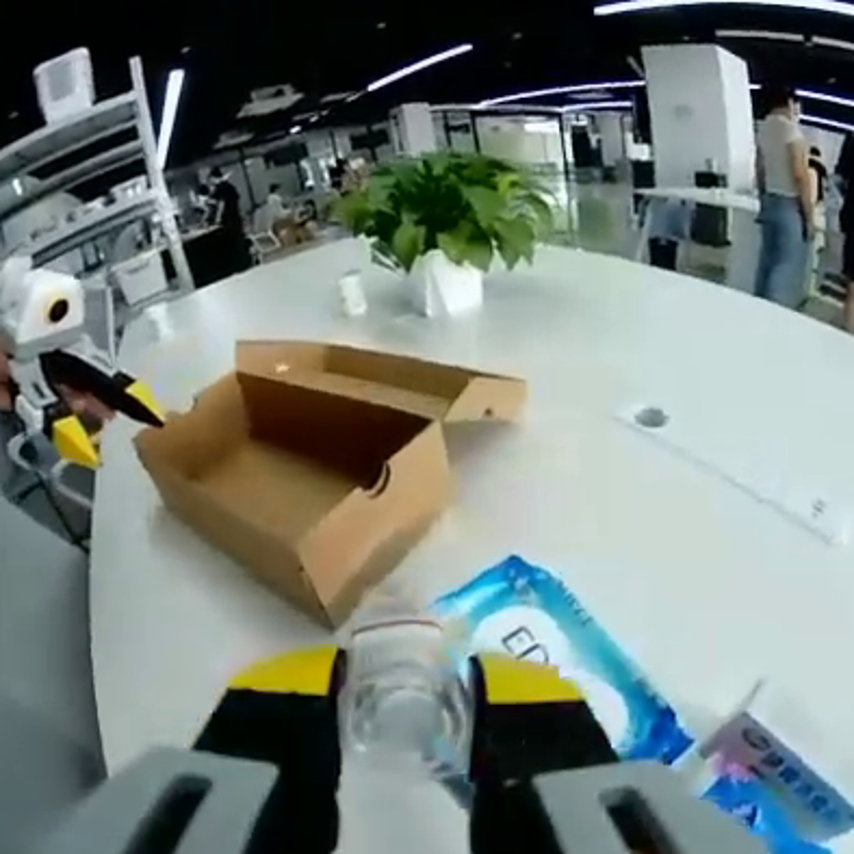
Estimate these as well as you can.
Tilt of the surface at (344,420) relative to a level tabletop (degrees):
87
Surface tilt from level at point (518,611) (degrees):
1
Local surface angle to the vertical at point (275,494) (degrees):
90
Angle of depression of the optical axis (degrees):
33
